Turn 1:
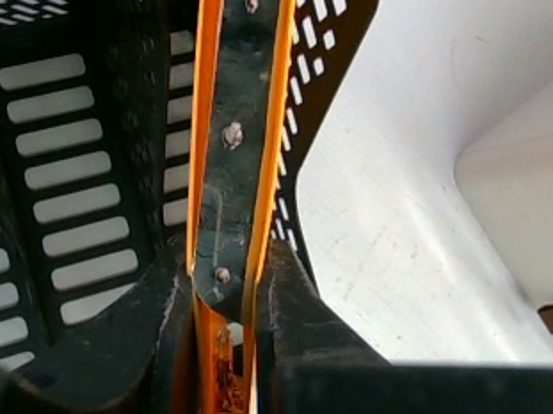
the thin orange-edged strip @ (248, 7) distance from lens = 11.6 centimetres
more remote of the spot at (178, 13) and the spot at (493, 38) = the spot at (493, 38)
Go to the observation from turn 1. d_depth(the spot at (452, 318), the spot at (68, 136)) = 7.5 centimetres
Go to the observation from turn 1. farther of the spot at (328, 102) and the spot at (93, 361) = the spot at (328, 102)
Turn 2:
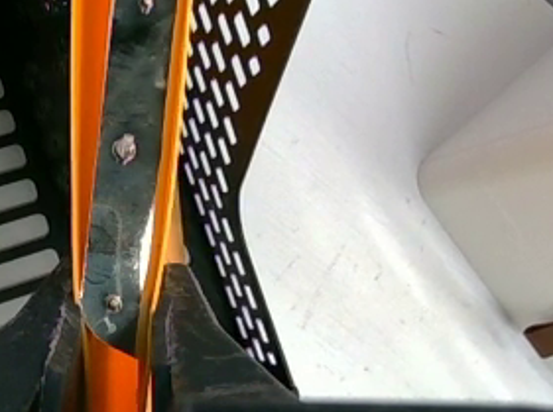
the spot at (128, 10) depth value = 11.7 centimetres
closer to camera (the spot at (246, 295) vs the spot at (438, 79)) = the spot at (246, 295)
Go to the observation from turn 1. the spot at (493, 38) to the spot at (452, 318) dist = 23.3 centimetres
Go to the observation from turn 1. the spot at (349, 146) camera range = 54.0 centimetres
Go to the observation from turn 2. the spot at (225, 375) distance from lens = 8.9 centimetres
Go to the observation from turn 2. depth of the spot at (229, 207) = 41.2 centimetres
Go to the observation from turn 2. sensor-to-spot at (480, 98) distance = 59.6 centimetres
